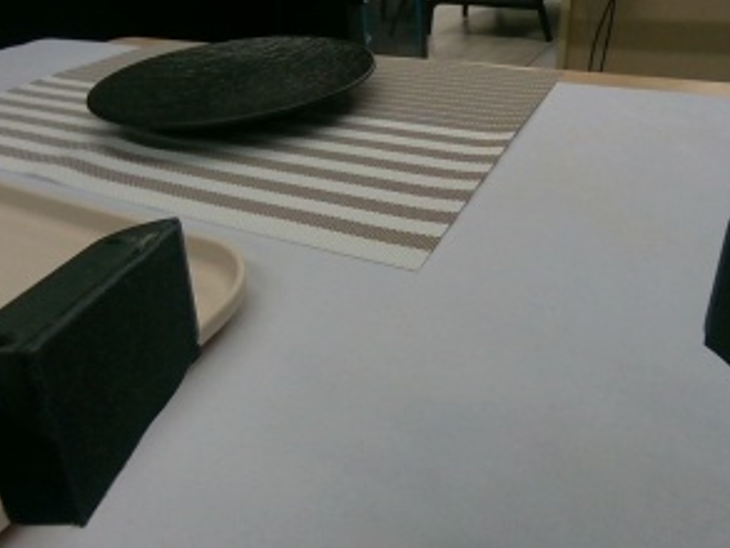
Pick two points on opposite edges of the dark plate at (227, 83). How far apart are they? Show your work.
Real size ≈ 20.3 cm
Edge pixels: (87, 102), (374, 64)
Size in the image = √((374 - 87)² + (102 - 64)²) = 290 px
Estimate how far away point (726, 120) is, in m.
0.345
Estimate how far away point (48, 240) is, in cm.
26.0
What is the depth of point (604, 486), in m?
0.146
